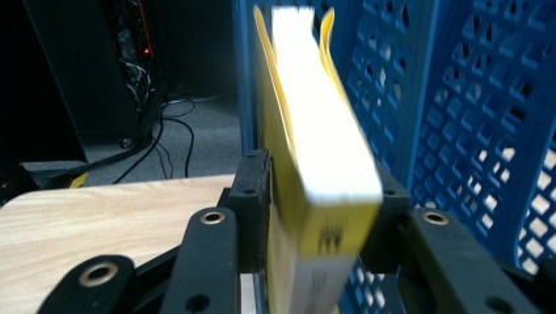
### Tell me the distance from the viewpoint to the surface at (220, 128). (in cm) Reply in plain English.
From where the picture was taken, the surface at (220, 128) is about 158.1 cm away.

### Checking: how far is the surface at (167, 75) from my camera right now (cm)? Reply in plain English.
The surface at (167, 75) sits 178.1 cm from the camera.

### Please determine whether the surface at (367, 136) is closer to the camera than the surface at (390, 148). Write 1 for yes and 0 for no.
0

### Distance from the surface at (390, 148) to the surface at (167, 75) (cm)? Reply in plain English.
A straight line from the surface at (167, 75) to the surface at (390, 148) would be 185.8 cm long.

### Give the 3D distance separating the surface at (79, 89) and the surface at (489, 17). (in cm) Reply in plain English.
In the real scene, the surface at (79, 89) and the surface at (489, 17) are separated by 141.6 cm, point to point.

